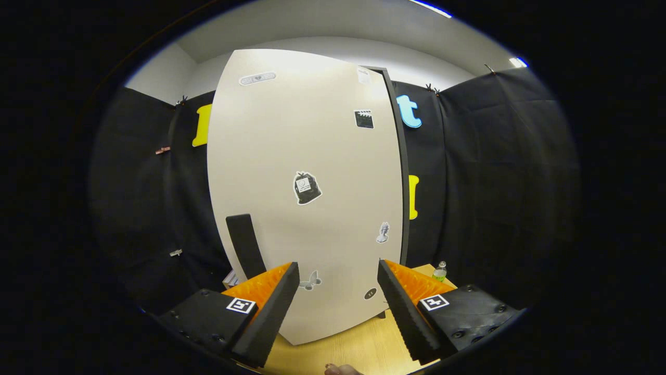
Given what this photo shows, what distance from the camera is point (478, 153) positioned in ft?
2.274

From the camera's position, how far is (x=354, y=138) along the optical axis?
0.284m

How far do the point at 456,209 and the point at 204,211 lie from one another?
1446 millimetres

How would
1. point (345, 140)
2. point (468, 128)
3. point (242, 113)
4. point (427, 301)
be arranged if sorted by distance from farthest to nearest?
point (468, 128), point (345, 140), point (242, 113), point (427, 301)

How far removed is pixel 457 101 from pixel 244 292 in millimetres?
1302

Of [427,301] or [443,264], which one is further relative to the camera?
[443,264]

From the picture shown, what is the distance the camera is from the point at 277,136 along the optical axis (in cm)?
21.9

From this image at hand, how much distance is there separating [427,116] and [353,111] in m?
0.916

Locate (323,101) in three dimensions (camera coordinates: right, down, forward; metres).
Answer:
(-0.022, -0.180, 0.250)

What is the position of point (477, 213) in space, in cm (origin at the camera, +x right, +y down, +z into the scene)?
(81.3, 12.9, 72.8)

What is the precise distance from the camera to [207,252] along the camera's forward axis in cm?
68.0

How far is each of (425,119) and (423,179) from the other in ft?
1.488

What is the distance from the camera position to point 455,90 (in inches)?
27.48

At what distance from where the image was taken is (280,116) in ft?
0.712

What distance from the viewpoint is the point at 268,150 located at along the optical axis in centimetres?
21.4

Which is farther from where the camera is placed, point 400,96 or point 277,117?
point 400,96

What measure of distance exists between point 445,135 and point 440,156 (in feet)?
0.606

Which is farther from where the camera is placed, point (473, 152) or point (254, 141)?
point (473, 152)

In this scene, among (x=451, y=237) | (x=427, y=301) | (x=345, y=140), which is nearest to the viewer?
(x=427, y=301)

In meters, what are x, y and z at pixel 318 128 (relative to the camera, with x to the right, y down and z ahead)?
(-0.030, -0.118, 0.250)

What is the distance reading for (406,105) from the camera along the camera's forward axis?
86.6cm

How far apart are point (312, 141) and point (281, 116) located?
0.067m

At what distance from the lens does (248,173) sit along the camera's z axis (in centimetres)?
20.3
